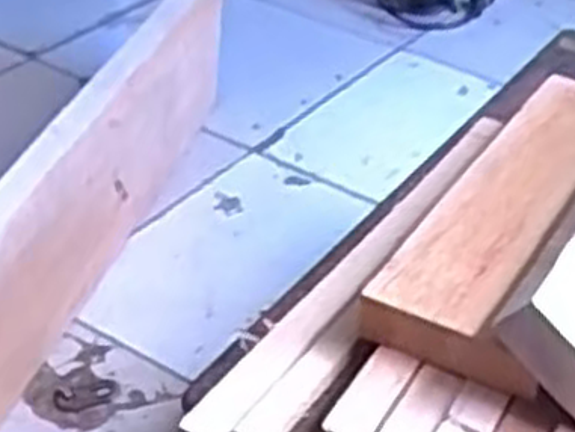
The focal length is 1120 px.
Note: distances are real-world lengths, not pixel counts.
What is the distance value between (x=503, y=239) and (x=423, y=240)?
3.9cm

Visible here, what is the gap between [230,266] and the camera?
1.007m

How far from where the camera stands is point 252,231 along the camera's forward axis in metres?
1.035

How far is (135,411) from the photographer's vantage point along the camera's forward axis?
2.675 ft

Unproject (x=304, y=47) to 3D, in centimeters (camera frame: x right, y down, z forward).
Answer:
(2.0, -20.5, 136.0)

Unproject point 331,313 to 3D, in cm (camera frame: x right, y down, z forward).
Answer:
(2.1, 4.8, 54.5)

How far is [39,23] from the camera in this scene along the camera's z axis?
1.305m

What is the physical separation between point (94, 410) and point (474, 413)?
40.8cm

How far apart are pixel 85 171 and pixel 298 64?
0.525 m

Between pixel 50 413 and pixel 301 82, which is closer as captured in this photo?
pixel 50 413

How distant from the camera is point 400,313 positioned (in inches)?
19.50

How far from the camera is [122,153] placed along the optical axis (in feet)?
3.024

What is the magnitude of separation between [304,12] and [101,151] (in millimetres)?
616

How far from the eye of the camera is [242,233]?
3.359ft

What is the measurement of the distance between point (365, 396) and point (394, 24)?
94.6 centimetres

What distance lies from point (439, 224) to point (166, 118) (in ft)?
1.598

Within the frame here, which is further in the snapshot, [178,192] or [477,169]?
[178,192]

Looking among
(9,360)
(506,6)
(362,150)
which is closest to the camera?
(9,360)

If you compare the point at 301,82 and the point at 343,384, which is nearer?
the point at 343,384

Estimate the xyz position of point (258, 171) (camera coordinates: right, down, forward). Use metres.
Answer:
(-0.028, -0.043, 1.091)

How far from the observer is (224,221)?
40.38 inches

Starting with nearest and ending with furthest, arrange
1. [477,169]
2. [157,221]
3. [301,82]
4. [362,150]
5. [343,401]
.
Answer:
[343,401] < [477,169] < [157,221] < [362,150] < [301,82]

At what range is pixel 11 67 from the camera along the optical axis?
4.003 ft
